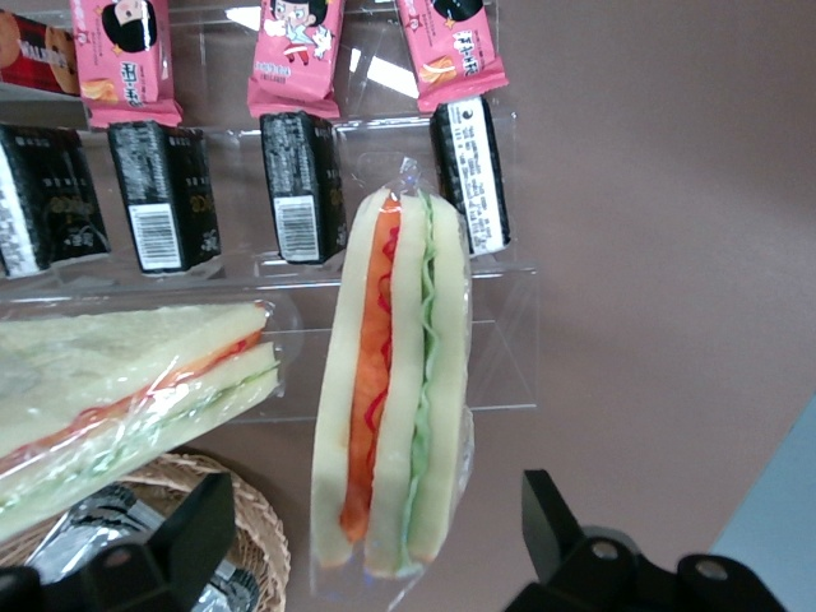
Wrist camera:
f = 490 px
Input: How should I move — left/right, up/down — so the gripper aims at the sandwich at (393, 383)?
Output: 0.2 cm right; 2.1 cm up
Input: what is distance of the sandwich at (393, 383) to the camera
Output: 18.2 cm
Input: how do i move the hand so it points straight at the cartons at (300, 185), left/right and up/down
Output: 4.5 cm left; 10.0 cm up
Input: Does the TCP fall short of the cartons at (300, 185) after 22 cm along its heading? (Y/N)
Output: N
